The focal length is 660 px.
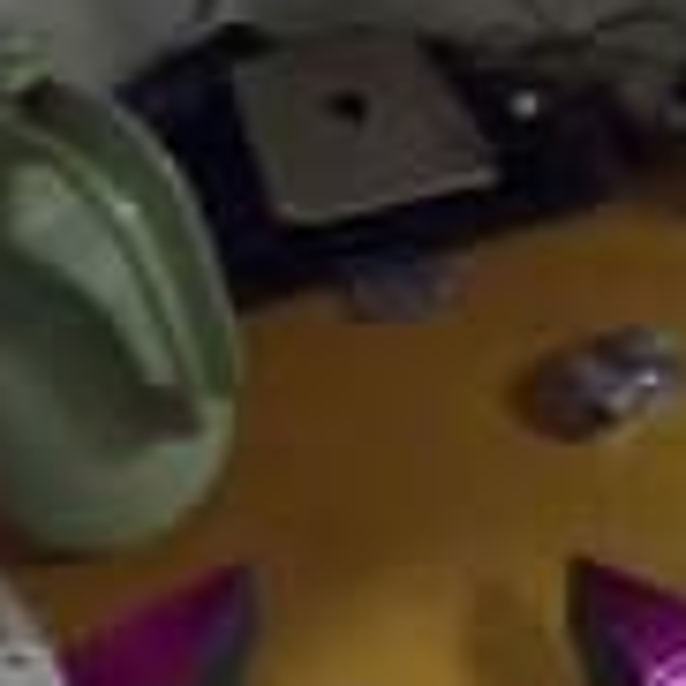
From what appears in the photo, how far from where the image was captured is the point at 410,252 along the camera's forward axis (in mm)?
484

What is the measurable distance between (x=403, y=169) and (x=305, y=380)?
0.190 meters

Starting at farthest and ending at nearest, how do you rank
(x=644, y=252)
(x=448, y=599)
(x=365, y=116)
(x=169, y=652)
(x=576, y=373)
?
1. (x=365, y=116)
2. (x=644, y=252)
3. (x=576, y=373)
4. (x=448, y=599)
5. (x=169, y=652)

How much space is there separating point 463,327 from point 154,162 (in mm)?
293

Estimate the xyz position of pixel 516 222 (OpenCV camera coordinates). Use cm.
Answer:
(13.5, -9.5, 49.9)

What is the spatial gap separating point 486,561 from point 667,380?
0.525ft

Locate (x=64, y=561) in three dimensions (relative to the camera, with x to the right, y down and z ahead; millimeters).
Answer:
(-168, 129, 352)

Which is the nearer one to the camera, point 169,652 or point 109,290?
point 169,652

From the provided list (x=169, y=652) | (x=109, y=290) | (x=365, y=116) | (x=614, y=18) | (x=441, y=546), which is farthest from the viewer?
(x=614, y=18)

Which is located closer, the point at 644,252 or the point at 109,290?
the point at 109,290

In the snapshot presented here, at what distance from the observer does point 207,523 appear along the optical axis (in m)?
0.365

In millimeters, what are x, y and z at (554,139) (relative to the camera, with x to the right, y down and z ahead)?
(166, -163, 491)

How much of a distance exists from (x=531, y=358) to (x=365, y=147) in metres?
0.222

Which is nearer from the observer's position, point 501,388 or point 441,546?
point 441,546

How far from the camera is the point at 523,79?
2.212 ft

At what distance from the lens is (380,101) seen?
0.558 metres

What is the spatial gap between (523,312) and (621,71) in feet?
1.188

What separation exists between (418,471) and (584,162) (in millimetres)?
312

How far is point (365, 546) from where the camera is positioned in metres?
0.348

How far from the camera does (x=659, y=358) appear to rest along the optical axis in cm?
37.4

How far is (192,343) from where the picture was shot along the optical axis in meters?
0.238

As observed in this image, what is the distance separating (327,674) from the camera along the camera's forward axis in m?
0.301

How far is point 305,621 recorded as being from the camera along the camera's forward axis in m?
0.321
